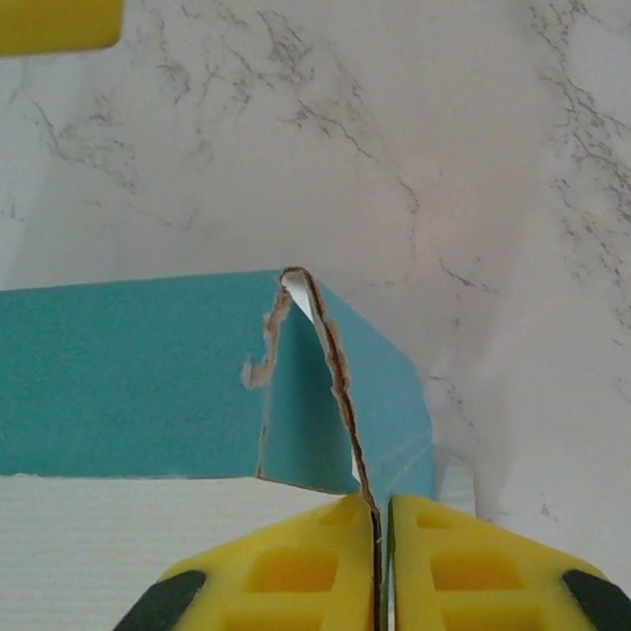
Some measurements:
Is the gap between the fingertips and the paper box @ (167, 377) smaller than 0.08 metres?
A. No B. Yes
B
